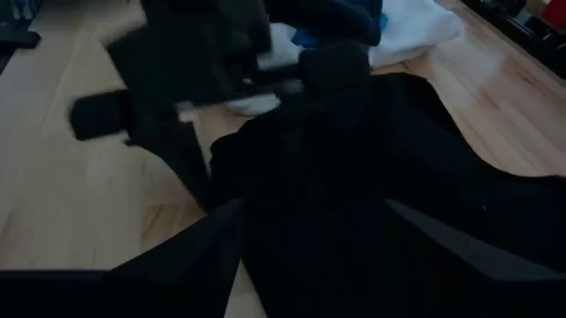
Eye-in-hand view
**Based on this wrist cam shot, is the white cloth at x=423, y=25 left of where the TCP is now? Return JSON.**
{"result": false}

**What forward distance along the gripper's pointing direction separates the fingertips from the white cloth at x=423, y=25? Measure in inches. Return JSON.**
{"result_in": 11.6}

